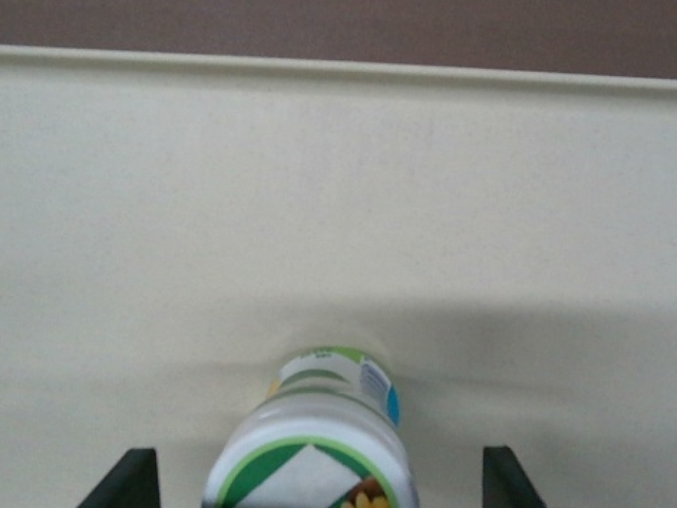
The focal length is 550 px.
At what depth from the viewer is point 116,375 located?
22.2cm

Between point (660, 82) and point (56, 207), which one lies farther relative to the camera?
point (56, 207)

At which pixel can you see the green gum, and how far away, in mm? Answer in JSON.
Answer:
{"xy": [313, 505], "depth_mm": 131}

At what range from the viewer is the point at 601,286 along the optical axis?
0.684 feet

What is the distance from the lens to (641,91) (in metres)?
0.203

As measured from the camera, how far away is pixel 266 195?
8.43 inches

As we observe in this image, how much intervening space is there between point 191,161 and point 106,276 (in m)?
0.057

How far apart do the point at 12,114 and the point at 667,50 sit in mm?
252

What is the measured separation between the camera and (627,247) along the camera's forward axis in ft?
0.679

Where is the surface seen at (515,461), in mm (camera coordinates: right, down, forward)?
(40, 47, 123)

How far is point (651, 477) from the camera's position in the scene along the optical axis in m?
0.212

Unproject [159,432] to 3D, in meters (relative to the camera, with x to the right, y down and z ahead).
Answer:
(-0.072, 0.072, 0.223)

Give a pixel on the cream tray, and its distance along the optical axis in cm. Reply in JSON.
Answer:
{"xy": [538, 204], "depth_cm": 20.8}

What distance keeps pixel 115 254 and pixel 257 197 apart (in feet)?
0.199

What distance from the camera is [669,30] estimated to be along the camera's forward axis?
0.202 meters

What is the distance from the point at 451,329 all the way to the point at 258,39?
0.437 ft

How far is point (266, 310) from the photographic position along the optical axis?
217 mm

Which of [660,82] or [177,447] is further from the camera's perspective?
[177,447]
